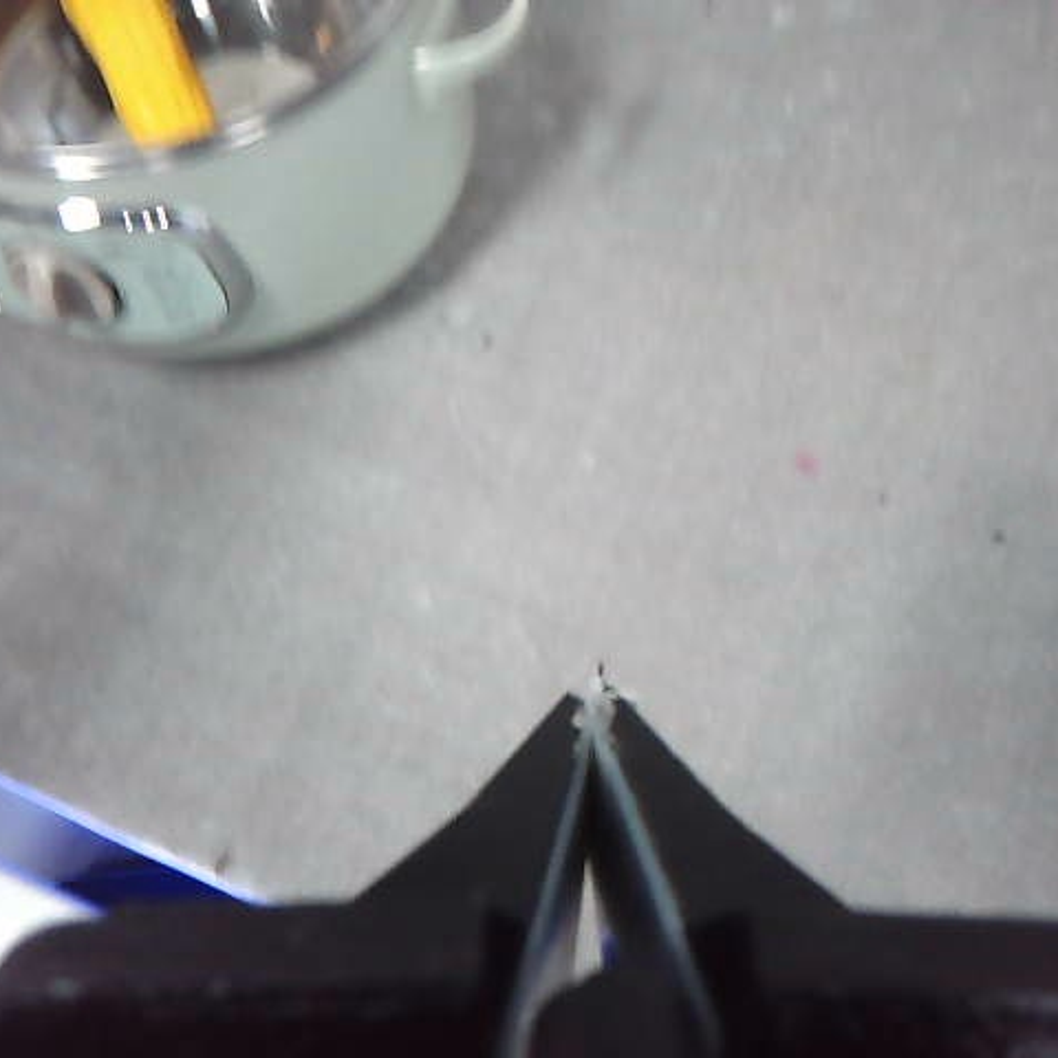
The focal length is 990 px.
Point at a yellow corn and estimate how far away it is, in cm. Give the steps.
Location: (135, 42)
Endpoints: (107, 81), (183, 43)
Size in pixels = √((183 − 107)² + (81 − 43)²) = 85 px
Physical size ≈ 3.6 cm
Distance = focal length × physical size ÷ size in pixels = 990 × 3.6 ÷ 85 = 41.9 cm
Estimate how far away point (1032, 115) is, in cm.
52.6
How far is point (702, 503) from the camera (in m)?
0.444
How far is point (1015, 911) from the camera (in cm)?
38.7
